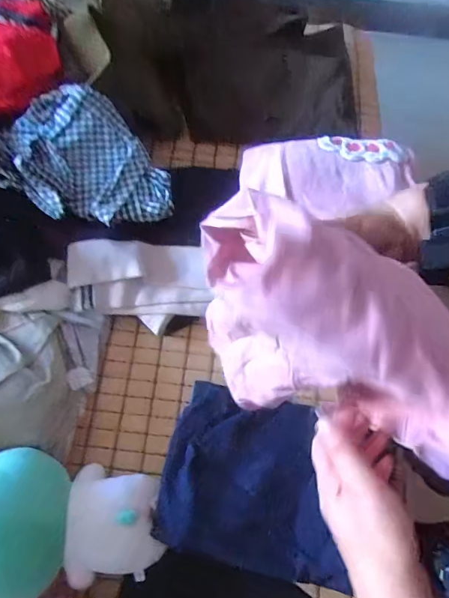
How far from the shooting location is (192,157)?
765 mm

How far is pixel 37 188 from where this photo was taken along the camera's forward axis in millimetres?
581

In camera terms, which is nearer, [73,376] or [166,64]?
[73,376]

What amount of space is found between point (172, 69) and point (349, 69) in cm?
33.5

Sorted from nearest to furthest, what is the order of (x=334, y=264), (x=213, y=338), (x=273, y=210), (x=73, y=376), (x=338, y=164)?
(x=334, y=264)
(x=273, y=210)
(x=213, y=338)
(x=73, y=376)
(x=338, y=164)

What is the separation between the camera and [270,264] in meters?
0.206

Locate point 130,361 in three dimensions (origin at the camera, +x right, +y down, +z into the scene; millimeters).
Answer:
(-136, 90, 609)

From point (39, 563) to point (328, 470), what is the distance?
32.2 centimetres

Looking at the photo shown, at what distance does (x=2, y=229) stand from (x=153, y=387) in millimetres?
305

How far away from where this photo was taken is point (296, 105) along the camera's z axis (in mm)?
810

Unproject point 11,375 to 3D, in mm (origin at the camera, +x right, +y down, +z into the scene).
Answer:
(-253, 91, 502)

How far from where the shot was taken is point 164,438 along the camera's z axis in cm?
56.6

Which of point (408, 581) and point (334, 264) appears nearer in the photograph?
point (334, 264)

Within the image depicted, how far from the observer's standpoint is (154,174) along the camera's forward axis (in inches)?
24.63

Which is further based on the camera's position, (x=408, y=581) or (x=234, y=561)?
(x=234, y=561)

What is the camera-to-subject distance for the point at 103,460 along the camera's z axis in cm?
55.2

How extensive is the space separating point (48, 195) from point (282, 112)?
478mm

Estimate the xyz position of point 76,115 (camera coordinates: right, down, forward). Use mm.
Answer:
(-214, -265, 608)

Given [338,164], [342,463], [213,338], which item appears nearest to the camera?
[342,463]

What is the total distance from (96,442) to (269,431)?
9.00 inches

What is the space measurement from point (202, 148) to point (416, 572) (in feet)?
2.249

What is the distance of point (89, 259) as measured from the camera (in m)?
0.589

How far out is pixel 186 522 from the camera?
1.606ft
